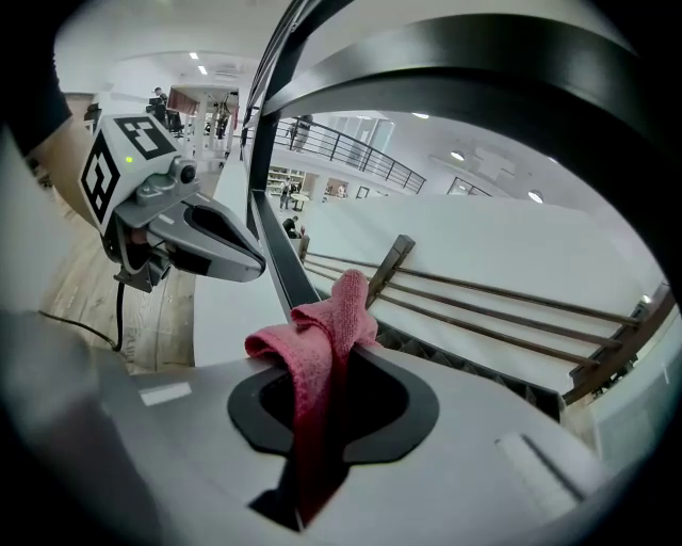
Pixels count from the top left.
Which is further off, point (305, 259) or point (438, 332)?
point (305, 259)
For this image, determine the depth of point (435, 191).
approximately 5.75 metres
Which of point (481, 346) and point (379, 271) is the camera farther from?
point (379, 271)
Can you see whether point (409, 292) or point (309, 166) is farther from the camera?
point (309, 166)
Q: distance between point (379, 271) and point (305, 259)?
approximately 1.99 metres
Please determine how far apart point (435, 191) and point (438, 332) are.
approximately 6.66 metres
